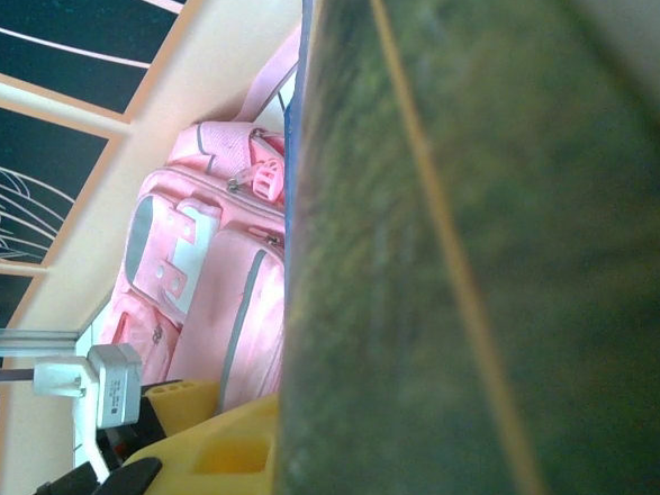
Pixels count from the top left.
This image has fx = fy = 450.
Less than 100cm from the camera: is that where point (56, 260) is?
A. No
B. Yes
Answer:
B
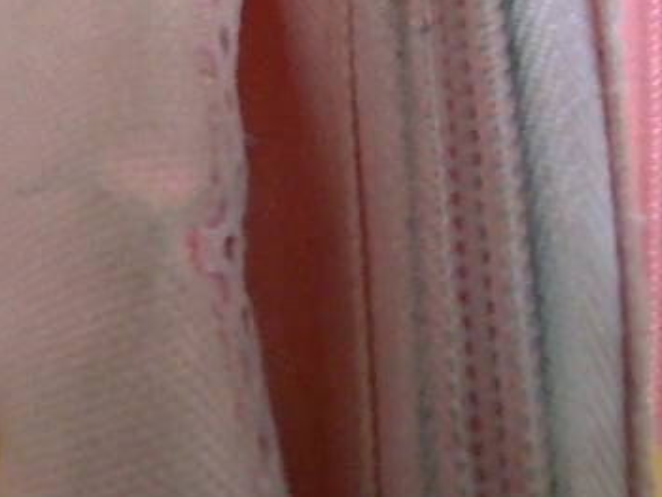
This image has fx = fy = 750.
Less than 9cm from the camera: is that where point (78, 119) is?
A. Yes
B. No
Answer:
A
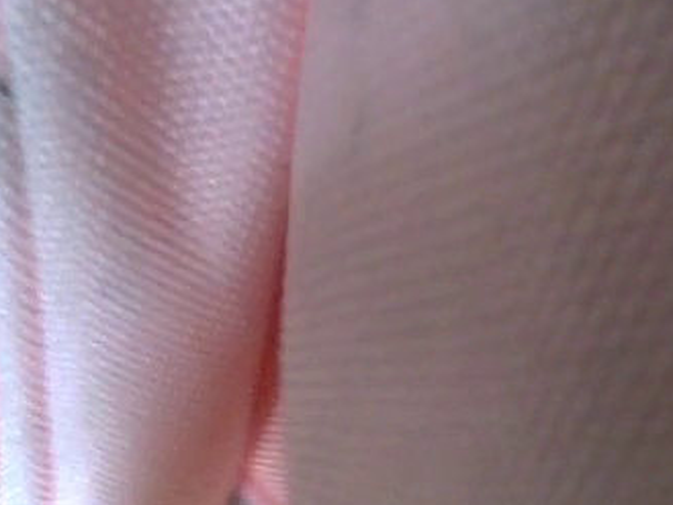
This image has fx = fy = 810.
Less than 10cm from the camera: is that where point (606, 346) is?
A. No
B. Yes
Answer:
B
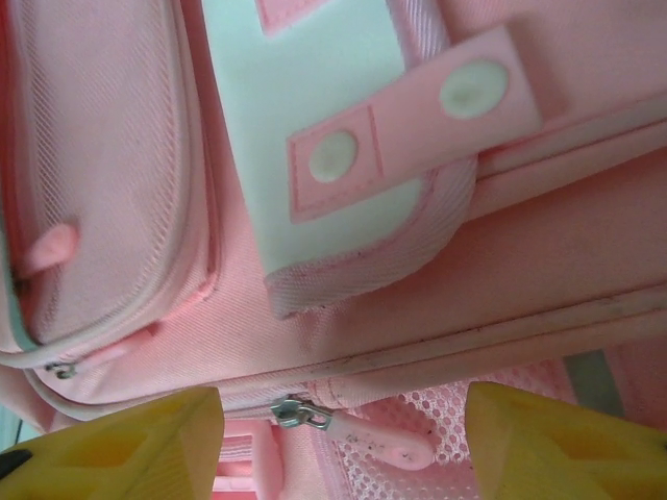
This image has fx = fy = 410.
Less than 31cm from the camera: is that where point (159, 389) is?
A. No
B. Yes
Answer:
B
